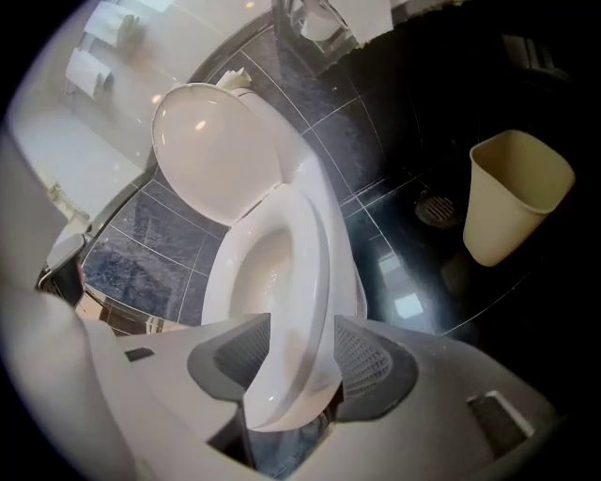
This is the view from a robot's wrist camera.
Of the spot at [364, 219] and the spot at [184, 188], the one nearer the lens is the spot at [184, 188].
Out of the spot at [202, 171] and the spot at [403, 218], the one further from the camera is the spot at [403, 218].
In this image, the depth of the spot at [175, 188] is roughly 35.2 centimetres.
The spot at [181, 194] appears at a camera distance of 36.9 centimetres.
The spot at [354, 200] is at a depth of 71.5 centimetres.
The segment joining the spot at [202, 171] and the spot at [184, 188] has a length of 9.5 centimetres.
